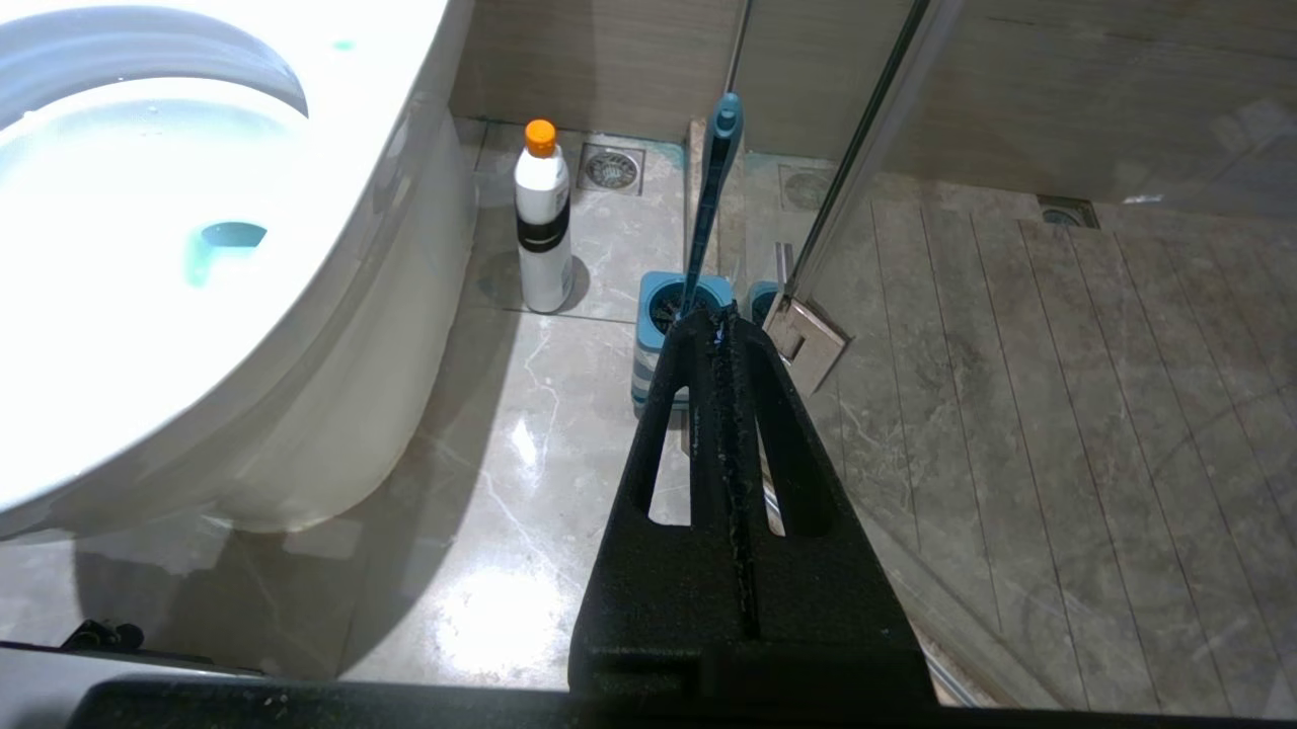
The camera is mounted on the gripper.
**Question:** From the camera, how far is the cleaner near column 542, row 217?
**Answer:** ~28.5 inches

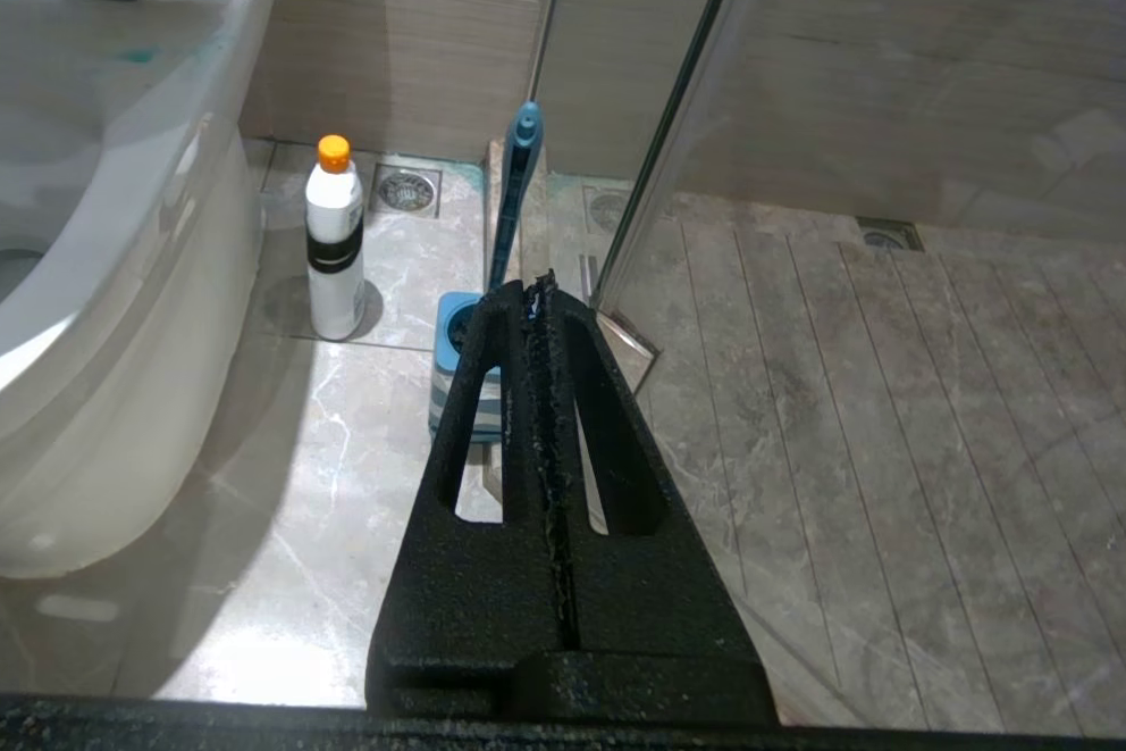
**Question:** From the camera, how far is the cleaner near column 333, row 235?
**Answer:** ~30.4 inches

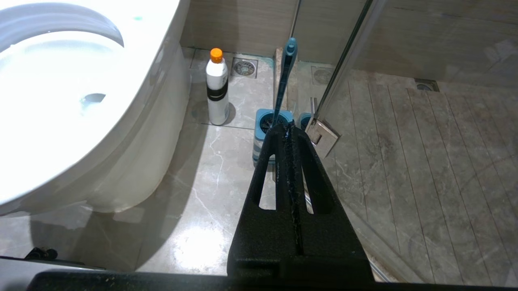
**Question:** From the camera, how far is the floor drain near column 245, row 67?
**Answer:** ~39.7 inches

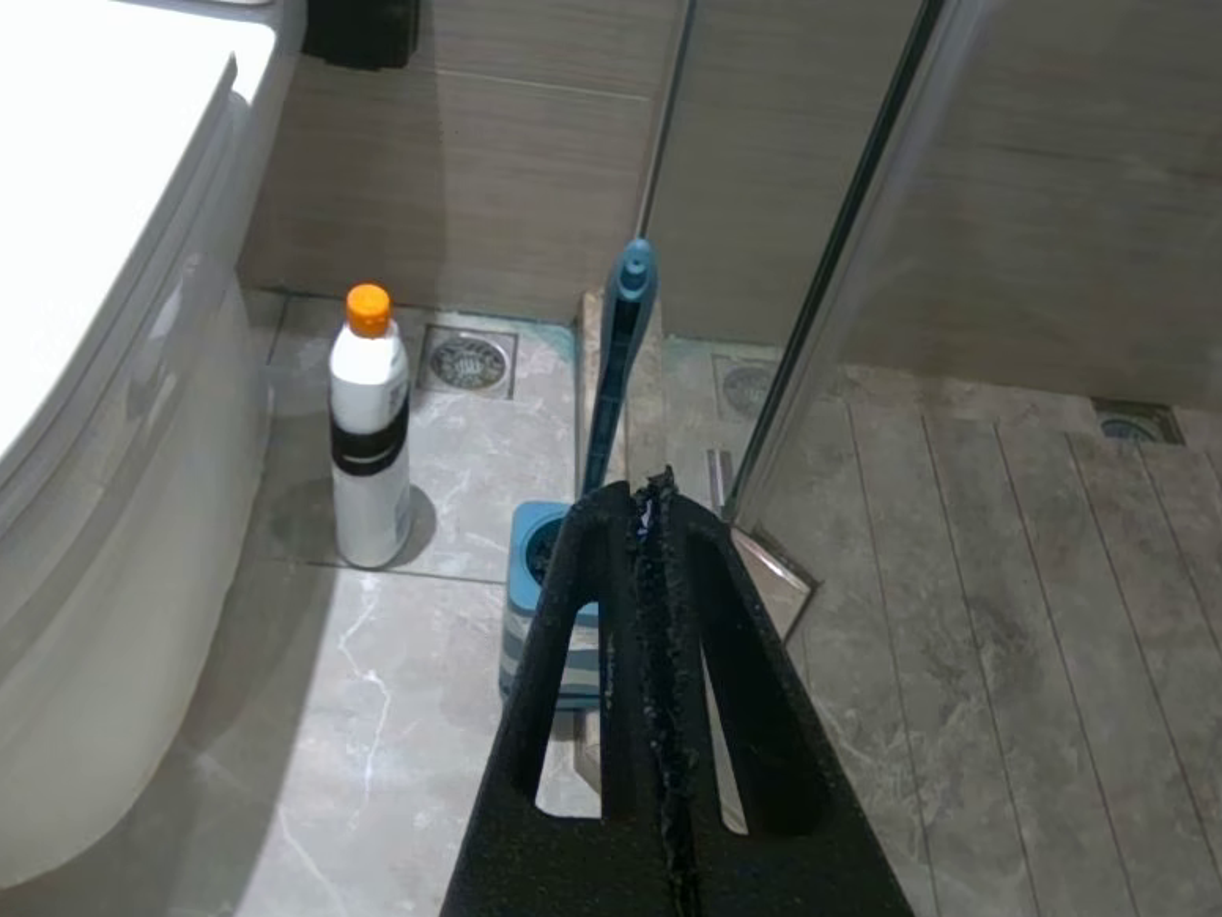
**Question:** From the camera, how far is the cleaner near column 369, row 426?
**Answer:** ~30.6 inches

